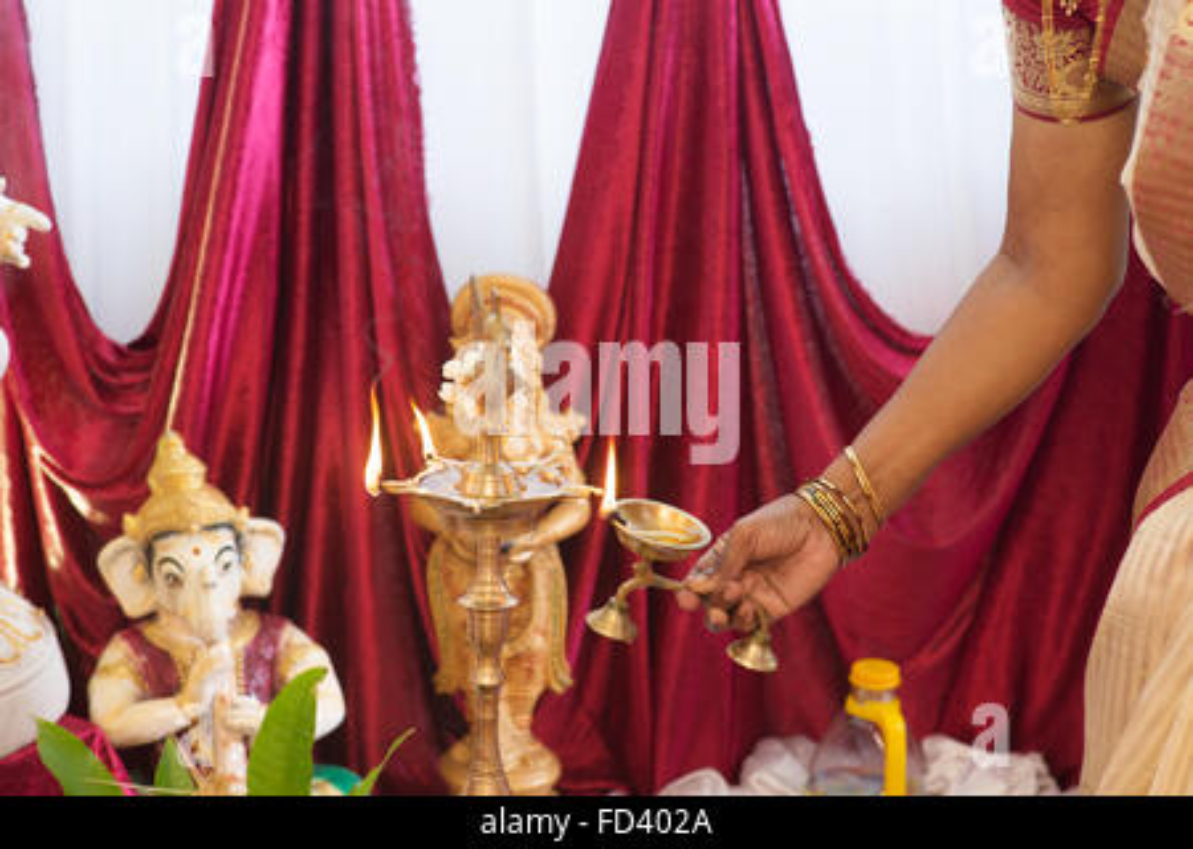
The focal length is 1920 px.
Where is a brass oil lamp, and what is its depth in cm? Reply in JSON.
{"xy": [661, 547], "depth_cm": 114.6}
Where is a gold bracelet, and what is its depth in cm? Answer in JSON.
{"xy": [836, 518], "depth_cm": 133.6}
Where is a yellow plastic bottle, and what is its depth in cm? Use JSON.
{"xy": [868, 741], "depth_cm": 193.1}
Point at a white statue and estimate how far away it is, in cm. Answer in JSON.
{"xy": [200, 627], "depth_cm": 179.5}
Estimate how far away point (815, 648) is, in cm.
200.5
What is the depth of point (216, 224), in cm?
187.9
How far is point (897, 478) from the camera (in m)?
1.336
